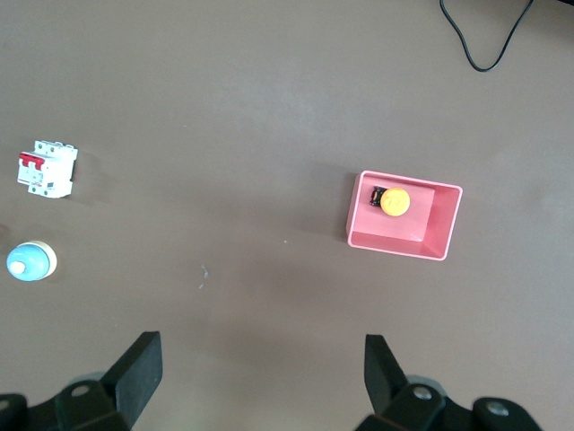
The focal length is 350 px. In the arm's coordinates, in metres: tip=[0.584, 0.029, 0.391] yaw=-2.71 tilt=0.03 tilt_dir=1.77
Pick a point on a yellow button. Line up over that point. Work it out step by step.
Yellow button: at (393, 201)
Where the gripper would land: (281, 217)
Offset right in the picture ≈ 0.152 m
Offset up in the picture ≈ 0.032 m
Picture right, in the arm's axes = (cos(yaw), sin(yaw)) = (cos(-2.71), sin(-2.71)) = (-0.908, -0.418)
Picture up, in the arm's axes = (-sin(yaw), cos(yaw)) = (0.418, -0.908)
Move = offset right × picture right + offset up × picture up = 0.152 × (-0.908, -0.418) + 0.032 × (0.418, -0.908) = (-0.125, -0.093) m
Goal = tip + move = (0.584, 0.029) + (-0.125, -0.093) = (0.459, -0.064) m
Distance to move = √((-0.125)² + (-0.093)²) = 0.156 m
Lined up before moving (within 0.02 m)? 0.156 ≥ 0.02, so no
